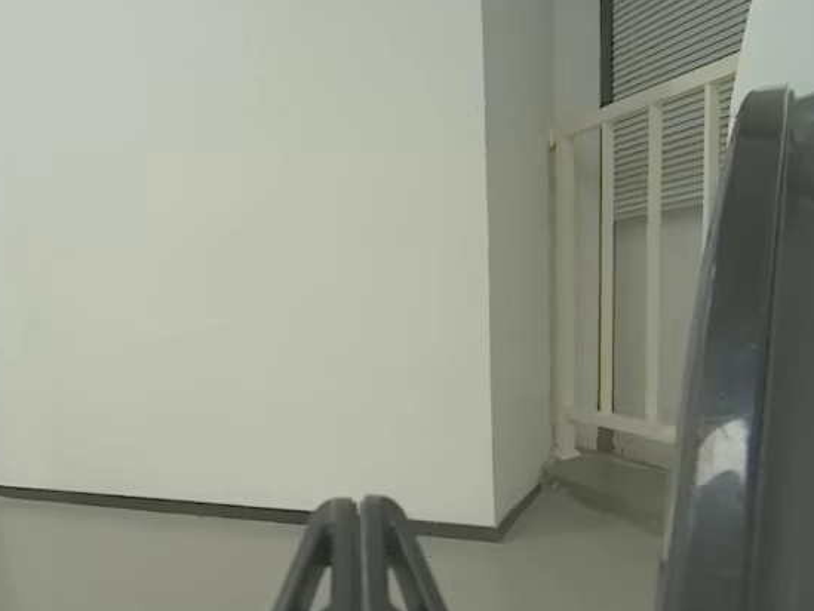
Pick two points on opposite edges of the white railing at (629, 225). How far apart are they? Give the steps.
Physical size ≈ 74.5 cm
Edges: (605, 430), (645, 91)
Size in the image = √((645 − 605)² + (430 − 91)²) = 341 px
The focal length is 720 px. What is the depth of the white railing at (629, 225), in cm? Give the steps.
Depth = focal length × physical size / size in the image = 720 × 74.5 / 341 = 157.3 cm
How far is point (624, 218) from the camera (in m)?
1.611
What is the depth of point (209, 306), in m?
1.714
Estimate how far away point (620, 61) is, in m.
1.693
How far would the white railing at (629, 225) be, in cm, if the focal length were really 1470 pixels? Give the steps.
Depth = focal length × physical size / size in the image = 1470 × 74.5 / 341 = 321.2 cm
